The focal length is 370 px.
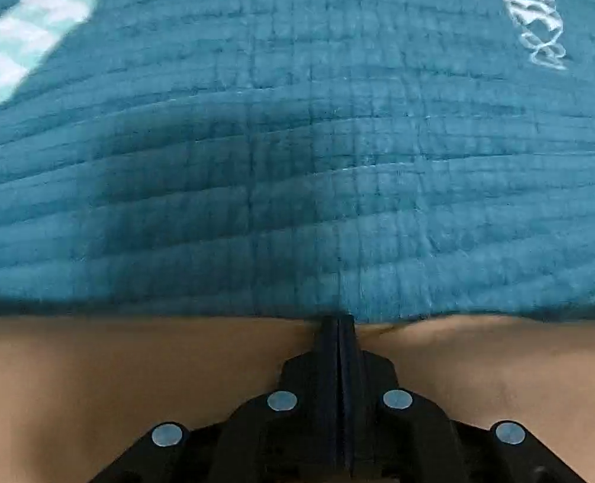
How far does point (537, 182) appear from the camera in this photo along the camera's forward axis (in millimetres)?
130

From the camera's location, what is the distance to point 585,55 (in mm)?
140

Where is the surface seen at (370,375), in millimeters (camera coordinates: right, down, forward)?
(19, 36, 90)

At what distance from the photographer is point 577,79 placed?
13.7cm

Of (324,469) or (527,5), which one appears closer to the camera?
(324,469)

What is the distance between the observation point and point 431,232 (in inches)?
4.90

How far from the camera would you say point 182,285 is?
0.386ft

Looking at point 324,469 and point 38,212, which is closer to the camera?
point 324,469

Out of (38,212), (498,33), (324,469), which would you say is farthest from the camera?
(498,33)

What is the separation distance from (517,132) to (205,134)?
0.13 metres

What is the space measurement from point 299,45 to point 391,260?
8.9 centimetres

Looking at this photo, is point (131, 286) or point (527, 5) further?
point (527, 5)

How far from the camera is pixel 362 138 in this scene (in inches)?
4.94

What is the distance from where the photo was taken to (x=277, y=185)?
0.12 meters

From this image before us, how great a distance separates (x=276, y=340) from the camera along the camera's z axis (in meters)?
0.12

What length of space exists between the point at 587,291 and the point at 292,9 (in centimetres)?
18.2

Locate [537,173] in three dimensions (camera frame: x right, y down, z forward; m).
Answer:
(0.103, -0.030, 0.130)

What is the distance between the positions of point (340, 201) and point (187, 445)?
0.09m

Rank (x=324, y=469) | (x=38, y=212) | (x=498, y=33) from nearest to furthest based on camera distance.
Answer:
(x=324, y=469) < (x=38, y=212) < (x=498, y=33)

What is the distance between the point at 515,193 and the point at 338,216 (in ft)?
0.25

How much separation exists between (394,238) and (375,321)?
3.0 centimetres

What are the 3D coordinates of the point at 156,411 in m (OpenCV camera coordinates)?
(-0.049, 0.057, 0.108)

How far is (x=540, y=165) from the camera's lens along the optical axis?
0.13 metres
